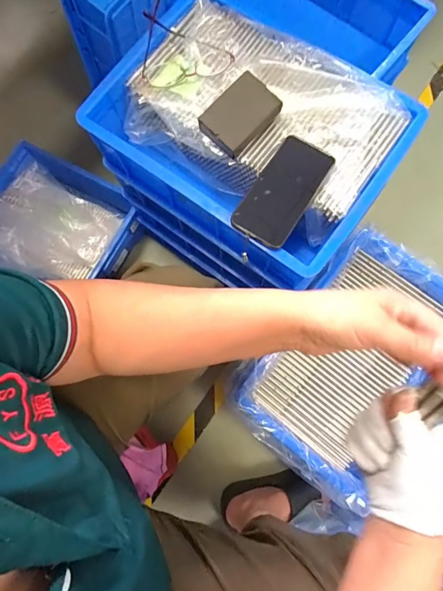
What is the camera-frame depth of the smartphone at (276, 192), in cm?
46.7
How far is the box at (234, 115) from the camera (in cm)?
49.2
